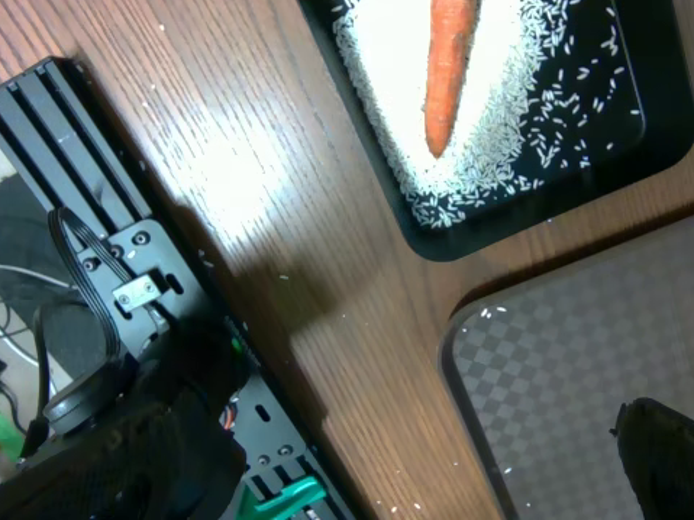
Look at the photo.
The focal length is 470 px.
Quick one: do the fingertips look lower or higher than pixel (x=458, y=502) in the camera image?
higher
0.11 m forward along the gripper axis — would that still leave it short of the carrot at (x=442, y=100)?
yes
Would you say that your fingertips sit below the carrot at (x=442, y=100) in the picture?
yes
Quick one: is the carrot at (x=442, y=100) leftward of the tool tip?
no
